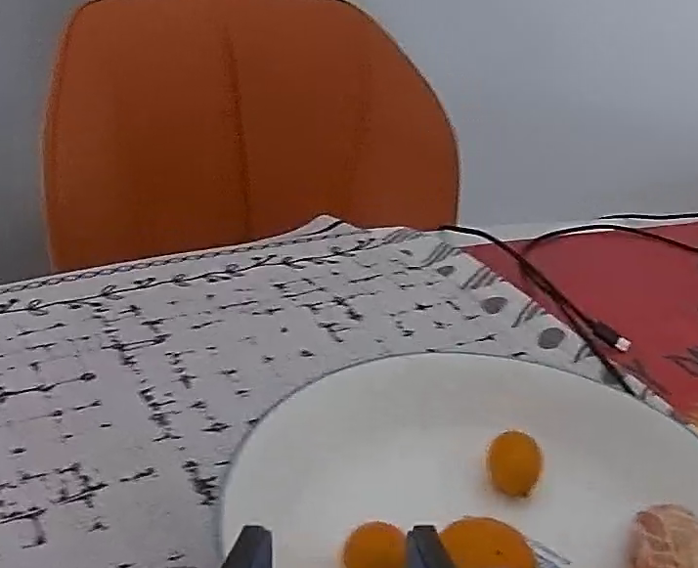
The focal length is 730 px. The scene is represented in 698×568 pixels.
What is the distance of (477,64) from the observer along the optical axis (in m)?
1.18

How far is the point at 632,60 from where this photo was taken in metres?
0.92

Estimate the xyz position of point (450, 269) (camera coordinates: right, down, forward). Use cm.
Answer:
(6.7, -1.0, 48.0)

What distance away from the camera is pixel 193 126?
704 mm

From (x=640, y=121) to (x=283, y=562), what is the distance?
2.869 ft

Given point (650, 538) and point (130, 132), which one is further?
point (130, 132)

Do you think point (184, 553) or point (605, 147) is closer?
point (184, 553)

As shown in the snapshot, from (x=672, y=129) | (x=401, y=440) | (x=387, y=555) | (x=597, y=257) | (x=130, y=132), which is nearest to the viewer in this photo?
(x=387, y=555)

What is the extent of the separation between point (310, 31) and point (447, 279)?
1.427ft

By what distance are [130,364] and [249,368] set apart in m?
0.06

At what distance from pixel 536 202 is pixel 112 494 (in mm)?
961

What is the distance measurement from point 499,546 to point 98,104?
0.53m

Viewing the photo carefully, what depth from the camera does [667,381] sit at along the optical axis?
16.16 inches

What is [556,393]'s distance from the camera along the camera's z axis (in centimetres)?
31.4

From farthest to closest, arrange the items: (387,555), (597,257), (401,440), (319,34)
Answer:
1. (319,34)
2. (597,257)
3. (401,440)
4. (387,555)

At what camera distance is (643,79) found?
0.90 m

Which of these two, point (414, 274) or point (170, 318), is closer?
point (170, 318)

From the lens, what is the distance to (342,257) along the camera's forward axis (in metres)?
0.49

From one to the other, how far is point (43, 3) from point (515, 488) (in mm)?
1483

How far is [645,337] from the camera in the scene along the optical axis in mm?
459

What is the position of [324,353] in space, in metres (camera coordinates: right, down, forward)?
(-0.013, 0.036, 0.379)

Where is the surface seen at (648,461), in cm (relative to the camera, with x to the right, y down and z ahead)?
(12.9, 7.4, 28.7)

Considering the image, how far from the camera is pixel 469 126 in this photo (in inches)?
48.04
